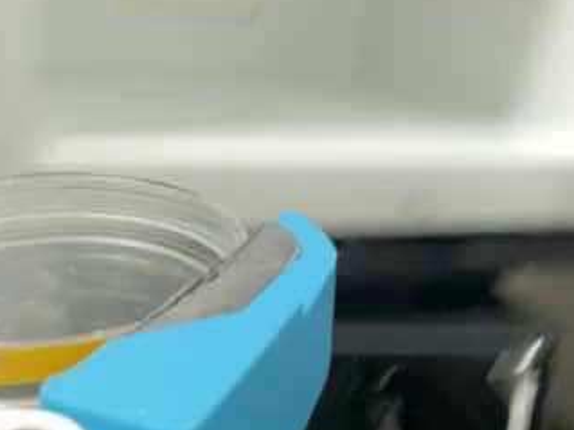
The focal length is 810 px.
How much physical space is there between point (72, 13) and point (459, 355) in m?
0.333

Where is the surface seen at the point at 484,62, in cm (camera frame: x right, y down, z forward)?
(11.4, -8.8, 46.3)

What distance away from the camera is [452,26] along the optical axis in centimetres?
48.7

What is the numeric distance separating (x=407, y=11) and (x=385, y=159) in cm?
21.5

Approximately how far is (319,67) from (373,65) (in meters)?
0.039

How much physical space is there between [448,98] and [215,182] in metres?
0.220

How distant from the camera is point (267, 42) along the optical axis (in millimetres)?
561

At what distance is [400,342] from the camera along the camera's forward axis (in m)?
0.367

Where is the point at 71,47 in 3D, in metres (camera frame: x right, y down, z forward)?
(-0.144, -0.112, 0.535)

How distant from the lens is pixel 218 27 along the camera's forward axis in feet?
1.805

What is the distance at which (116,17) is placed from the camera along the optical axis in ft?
1.751

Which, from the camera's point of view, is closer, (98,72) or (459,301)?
(459,301)

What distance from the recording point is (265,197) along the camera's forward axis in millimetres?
333

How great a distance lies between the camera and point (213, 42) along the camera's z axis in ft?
1.815

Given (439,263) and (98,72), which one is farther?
(98,72)

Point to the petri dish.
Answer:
(26, 268)

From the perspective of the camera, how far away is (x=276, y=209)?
1.104 feet
